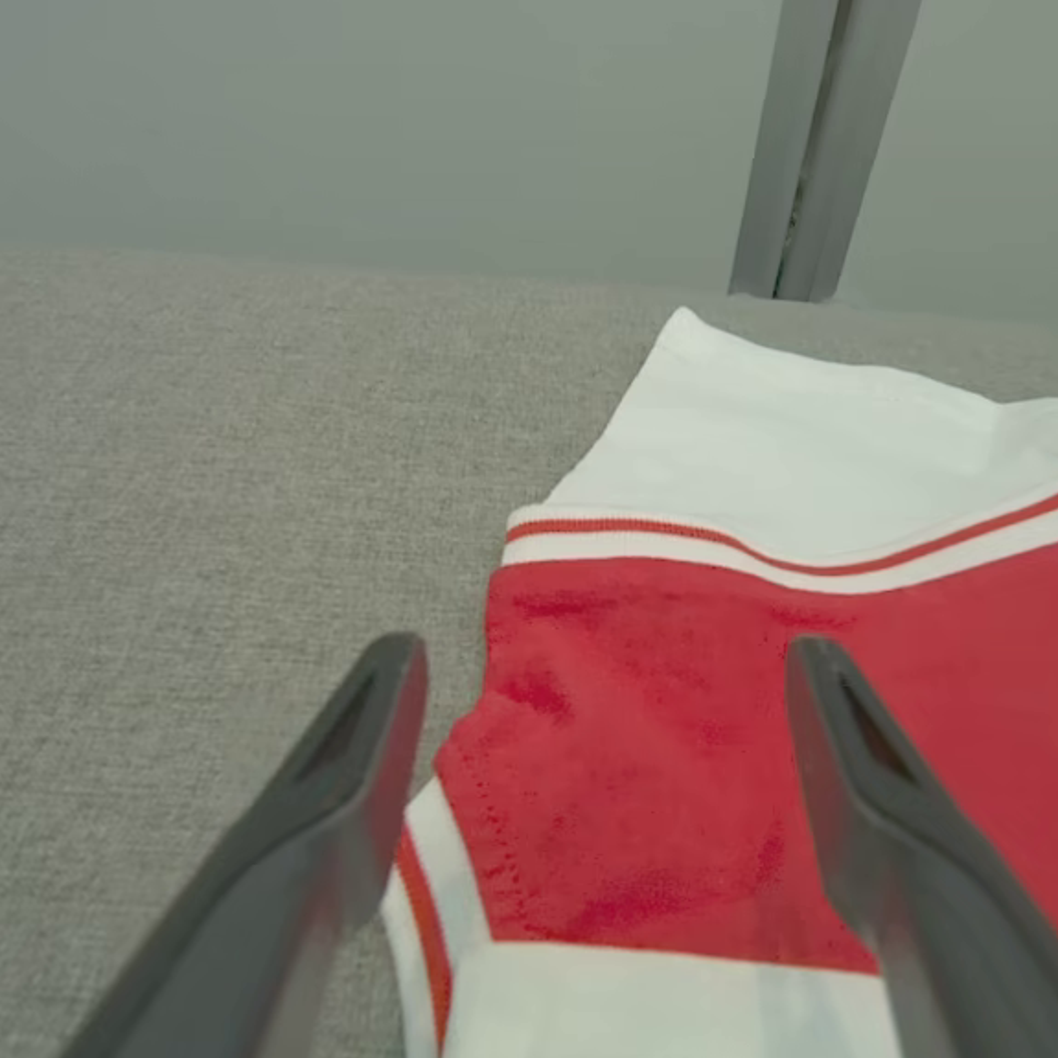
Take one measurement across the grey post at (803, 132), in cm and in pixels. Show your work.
Real size ~ 7.7 cm
Endpoints: (761, 125), (878, 147)
Size in pixels = sqrt((878 - 761)**2 + (147 - 125)**2) = 119 px
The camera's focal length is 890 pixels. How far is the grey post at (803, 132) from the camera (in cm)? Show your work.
Depth = focal length * real size / size in pixels = 890 * 7.7 / 119 = 57.6 cm
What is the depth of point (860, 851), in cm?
8.1
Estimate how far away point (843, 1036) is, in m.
0.13
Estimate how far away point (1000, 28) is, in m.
0.52
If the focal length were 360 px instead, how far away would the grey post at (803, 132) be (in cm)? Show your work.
Depth = focal length * real size / size in pixels = 360 * 7.7 / 119 = 23.3 cm
